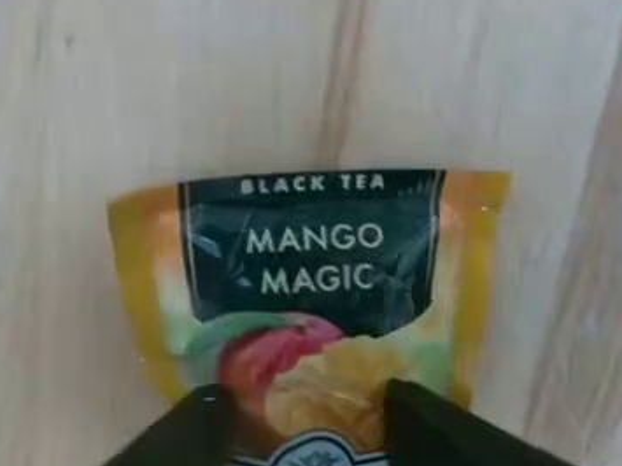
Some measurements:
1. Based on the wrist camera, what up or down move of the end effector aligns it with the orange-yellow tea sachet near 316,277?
Up by 3.2 cm.
